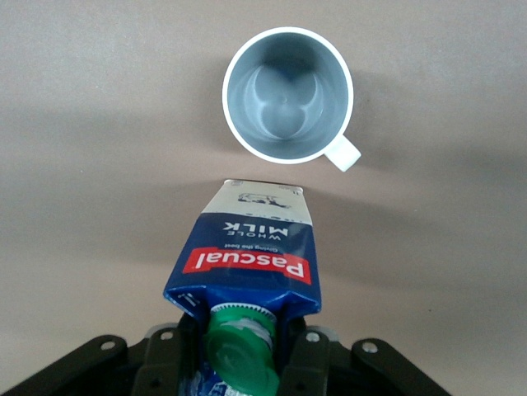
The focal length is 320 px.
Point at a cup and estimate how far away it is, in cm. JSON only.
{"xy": [288, 96], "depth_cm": 28.4}
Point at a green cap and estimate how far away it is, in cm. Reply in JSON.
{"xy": [239, 354], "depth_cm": 12.3}
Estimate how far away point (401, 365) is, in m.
0.100
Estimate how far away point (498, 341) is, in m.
0.351
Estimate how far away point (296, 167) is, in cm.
30.4
